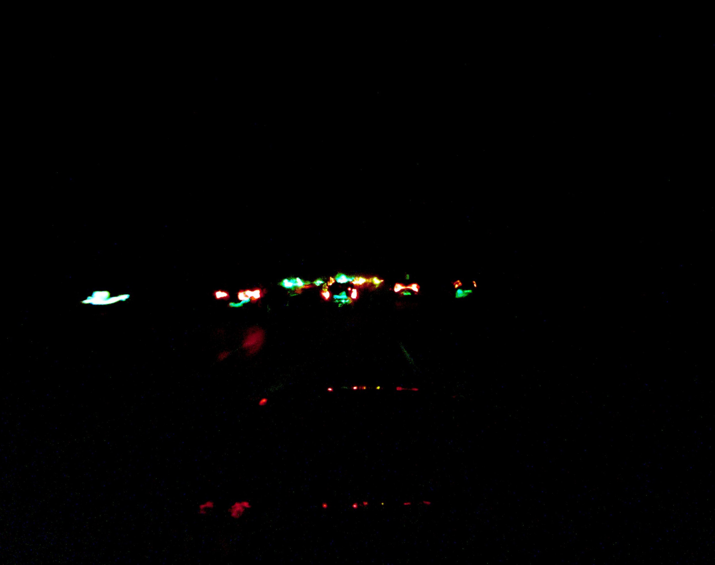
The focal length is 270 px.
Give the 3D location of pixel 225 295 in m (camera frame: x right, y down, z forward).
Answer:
(-4.44, 0.47, 8.69)

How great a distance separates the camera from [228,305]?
8.63 metres

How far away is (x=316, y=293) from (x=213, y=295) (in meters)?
4.07

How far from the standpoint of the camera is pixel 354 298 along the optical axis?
1160 cm

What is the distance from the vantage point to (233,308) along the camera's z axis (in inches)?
340

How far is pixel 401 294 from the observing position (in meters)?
17.5

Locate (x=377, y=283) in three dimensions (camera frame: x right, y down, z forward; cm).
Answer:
(372, 55, 6793)

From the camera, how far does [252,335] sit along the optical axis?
7.22 metres

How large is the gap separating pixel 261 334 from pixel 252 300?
204cm

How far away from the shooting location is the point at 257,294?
8974 millimetres

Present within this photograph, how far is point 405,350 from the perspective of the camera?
552 cm

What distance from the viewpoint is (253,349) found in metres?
5.87

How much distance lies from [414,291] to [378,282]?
165 feet

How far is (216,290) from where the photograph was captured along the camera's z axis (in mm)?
8639

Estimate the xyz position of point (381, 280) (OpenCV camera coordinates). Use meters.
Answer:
(4.73, 0.02, 68.06)
